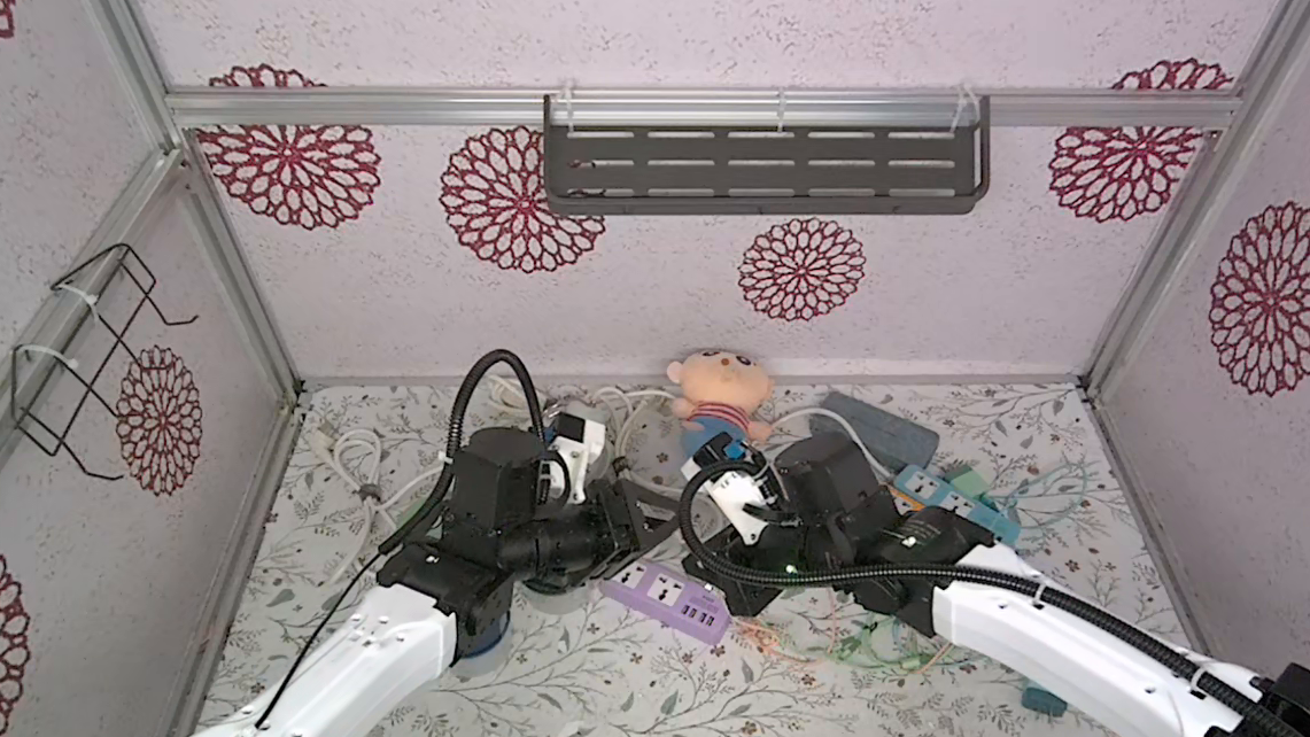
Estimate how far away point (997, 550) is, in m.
0.577
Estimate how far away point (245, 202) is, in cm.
104.7
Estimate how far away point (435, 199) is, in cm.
105.6
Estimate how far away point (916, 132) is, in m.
1.003
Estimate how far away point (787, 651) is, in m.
0.973
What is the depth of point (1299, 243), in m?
0.903
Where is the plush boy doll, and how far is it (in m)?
(728, 385), 1.126 m
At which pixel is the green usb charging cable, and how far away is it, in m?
(851, 652), 0.965 m
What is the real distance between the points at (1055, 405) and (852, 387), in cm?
28.8
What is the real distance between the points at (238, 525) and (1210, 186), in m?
1.287
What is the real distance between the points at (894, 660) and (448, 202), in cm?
76.2
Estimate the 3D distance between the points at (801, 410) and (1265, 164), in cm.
59.1
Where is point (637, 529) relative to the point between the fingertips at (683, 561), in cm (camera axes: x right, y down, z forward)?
-4.1, -3.7, -9.1
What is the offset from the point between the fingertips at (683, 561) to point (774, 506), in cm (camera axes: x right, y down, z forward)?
7.3, -5.6, -9.1
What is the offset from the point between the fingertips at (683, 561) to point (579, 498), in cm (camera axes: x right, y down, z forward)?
-9.1, -6.3, -7.8
